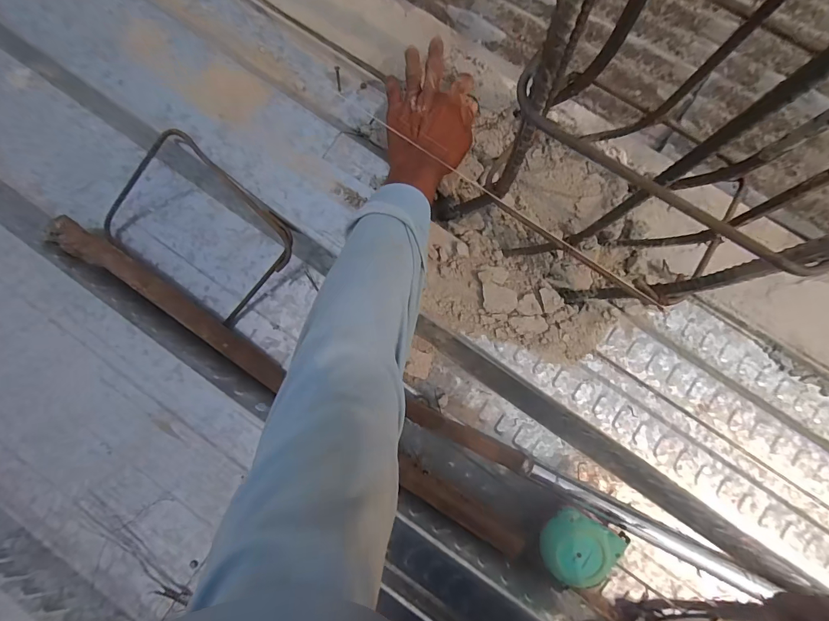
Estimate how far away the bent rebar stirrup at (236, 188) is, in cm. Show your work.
Edge pixels: (139, 163), (283, 268)
True span: about 22.6 cm
Apparent span = sqrt((283 - 139)^2 + (268 - 163)^2) = 178 px
Focal length: about 400 px
Distance = focal length * true span / apparent span = 400 * 22.6 / 178 = 50.8 cm
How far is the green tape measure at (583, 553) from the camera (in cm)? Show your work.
Edge pixels: (541, 530), (611, 570)
True span: about 9.4 cm
Apparent span = sqrt((611 - 541)^2 + (570 - 530)^2) = 81 px
Distance = focal length * true span / apparent span = 400 * 9.4 / 81 = 46.4 cm
